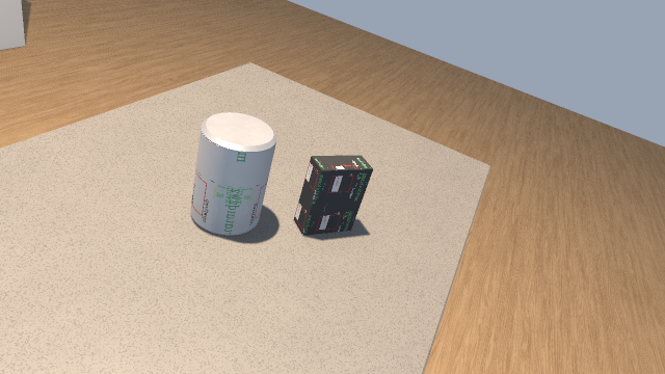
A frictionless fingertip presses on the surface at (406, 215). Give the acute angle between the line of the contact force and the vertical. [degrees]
0
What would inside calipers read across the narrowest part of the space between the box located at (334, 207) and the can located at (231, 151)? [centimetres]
4.1
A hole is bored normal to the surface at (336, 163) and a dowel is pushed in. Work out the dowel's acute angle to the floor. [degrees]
90
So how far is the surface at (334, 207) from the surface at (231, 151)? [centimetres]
14.0
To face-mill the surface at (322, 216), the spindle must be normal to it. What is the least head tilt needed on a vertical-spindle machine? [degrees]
90
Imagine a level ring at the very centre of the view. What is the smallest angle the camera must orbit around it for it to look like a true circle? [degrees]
58
